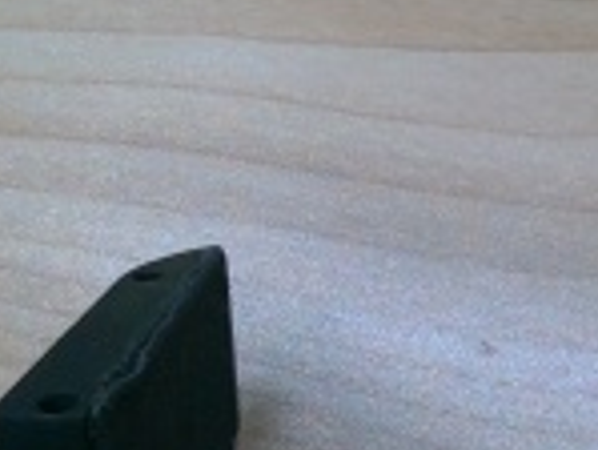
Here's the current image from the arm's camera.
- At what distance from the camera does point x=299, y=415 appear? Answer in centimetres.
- 10.5 cm.
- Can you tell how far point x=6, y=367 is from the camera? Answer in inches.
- 4.5 in.
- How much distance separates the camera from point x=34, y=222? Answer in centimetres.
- 12.6 cm.
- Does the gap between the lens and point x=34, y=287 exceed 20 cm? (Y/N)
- N.
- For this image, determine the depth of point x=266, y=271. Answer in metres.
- 0.117 m.
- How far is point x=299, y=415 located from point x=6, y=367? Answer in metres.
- 0.038 m.
